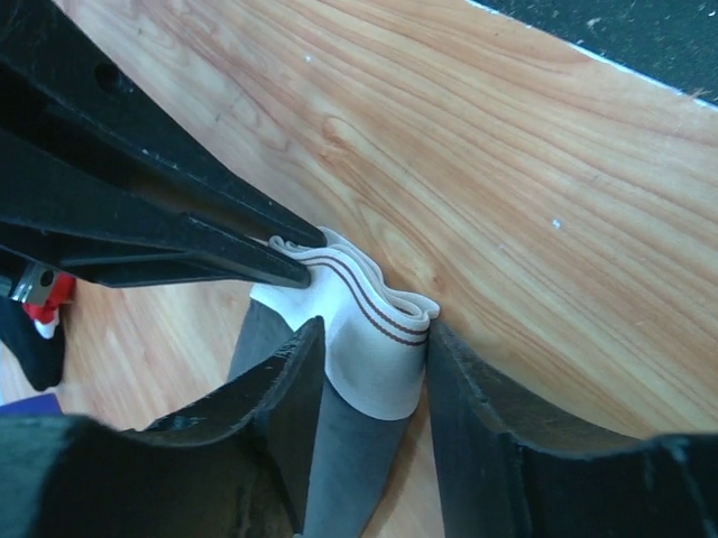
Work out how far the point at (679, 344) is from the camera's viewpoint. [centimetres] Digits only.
10.3
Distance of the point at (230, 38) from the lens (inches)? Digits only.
8.9
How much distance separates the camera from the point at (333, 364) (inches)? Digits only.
6.3
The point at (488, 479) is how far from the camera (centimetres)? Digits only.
6.9
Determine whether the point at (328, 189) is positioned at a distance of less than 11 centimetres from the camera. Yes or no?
no
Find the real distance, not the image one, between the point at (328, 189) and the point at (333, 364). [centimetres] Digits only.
6.6
